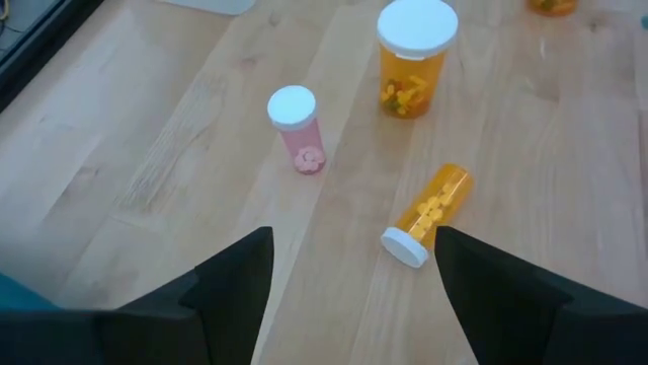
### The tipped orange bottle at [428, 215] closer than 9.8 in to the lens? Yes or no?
yes

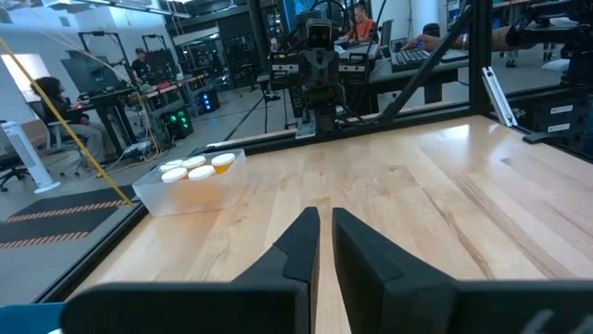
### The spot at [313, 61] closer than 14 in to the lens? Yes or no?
no

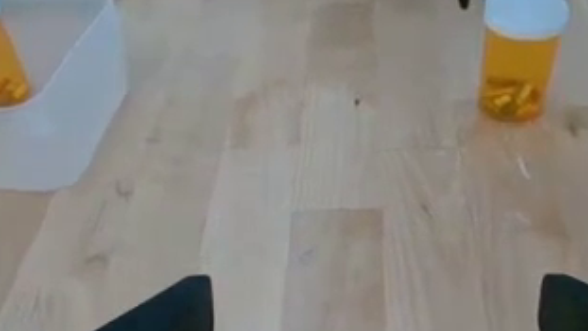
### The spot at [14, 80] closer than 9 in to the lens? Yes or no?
no

